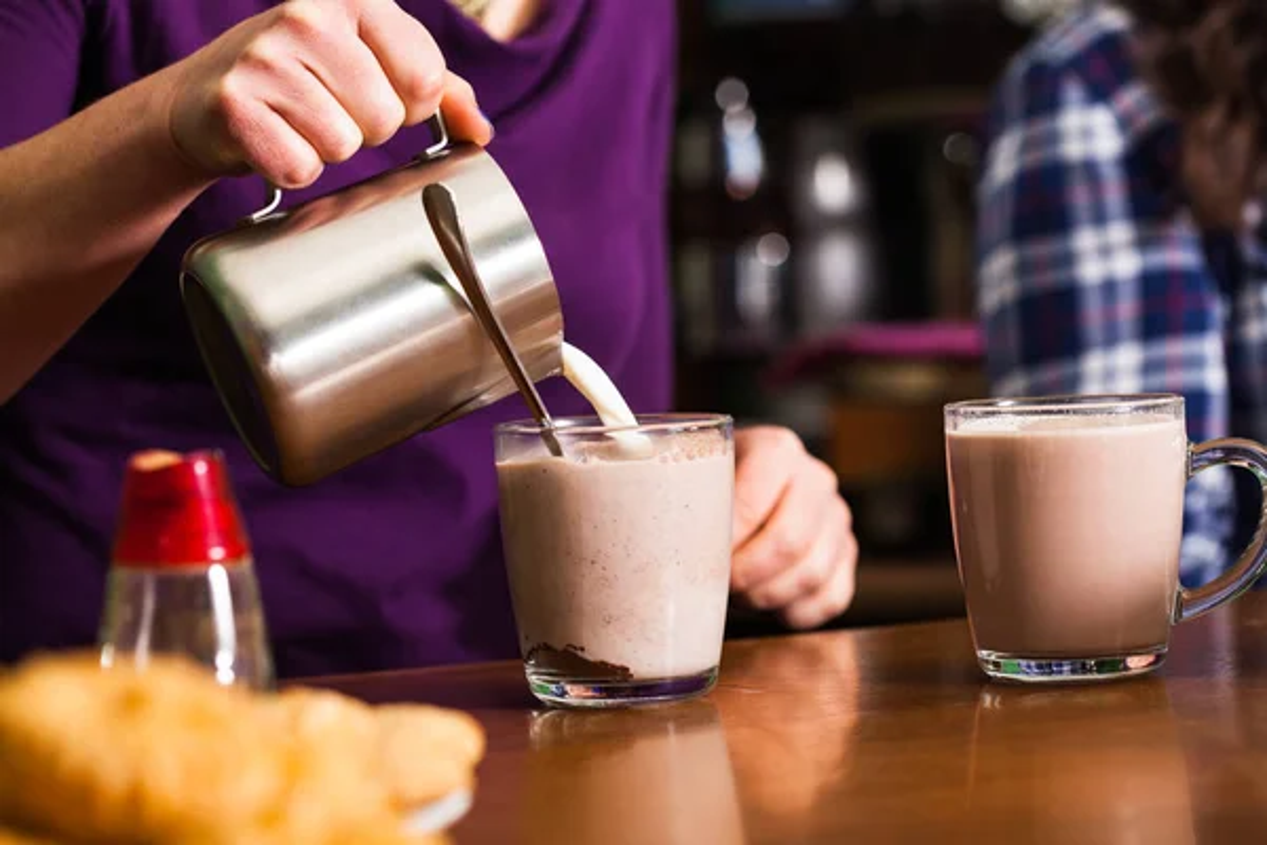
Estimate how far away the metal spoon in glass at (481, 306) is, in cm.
89.8
